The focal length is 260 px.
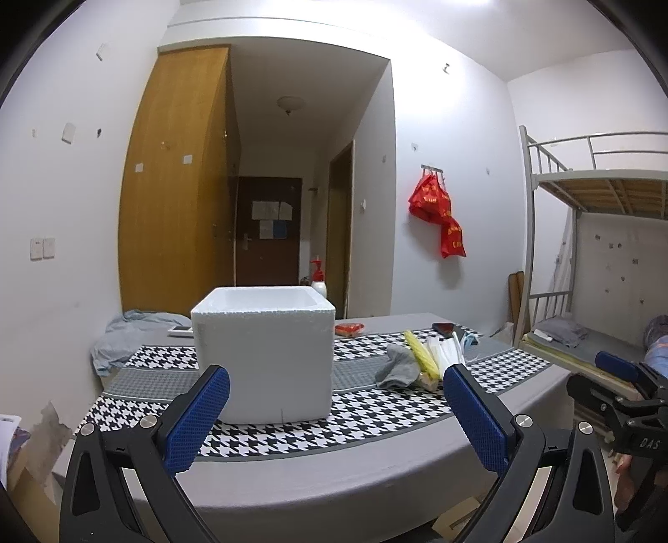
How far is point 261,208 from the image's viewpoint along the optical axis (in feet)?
12.589

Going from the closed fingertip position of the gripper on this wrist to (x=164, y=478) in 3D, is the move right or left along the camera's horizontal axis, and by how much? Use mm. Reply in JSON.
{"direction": "left", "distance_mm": 44}

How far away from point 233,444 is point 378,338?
0.472 meters

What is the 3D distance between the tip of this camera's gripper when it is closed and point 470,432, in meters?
0.076

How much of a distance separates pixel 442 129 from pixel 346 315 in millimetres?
1954

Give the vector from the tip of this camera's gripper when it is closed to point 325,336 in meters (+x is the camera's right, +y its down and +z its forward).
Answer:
(-0.013, 0.023, 0.191)

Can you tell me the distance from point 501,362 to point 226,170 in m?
2.846

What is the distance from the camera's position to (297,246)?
4.122 meters

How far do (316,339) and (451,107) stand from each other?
2.302 m

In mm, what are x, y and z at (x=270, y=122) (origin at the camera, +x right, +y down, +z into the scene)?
(-853, -2196, 2760)

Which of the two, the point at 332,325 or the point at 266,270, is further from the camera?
the point at 266,270

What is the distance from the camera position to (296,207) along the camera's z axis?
3.992m

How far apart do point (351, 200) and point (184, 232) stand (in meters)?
1.581

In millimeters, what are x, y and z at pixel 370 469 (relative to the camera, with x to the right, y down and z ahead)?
(39, 201, 238)

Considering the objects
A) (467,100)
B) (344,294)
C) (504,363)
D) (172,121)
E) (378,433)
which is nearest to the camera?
(378,433)

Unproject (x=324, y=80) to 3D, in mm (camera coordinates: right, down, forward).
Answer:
(-108, -1982, 1829)

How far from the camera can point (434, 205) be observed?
5.092ft

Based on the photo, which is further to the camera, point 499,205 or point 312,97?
point 312,97

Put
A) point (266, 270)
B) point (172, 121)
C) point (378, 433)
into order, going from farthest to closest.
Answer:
point (266, 270)
point (172, 121)
point (378, 433)

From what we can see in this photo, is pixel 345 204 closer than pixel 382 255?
No

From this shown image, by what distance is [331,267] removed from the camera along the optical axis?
3187mm

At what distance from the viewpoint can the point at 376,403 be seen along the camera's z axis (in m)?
0.376

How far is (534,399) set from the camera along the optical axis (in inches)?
12.82

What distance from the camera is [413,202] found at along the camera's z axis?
5.115 feet

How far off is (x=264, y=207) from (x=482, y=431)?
165.09 inches

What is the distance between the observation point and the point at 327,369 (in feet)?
1.083

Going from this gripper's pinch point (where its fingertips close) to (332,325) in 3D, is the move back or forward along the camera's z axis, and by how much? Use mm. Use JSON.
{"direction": "forward", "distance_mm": 193}
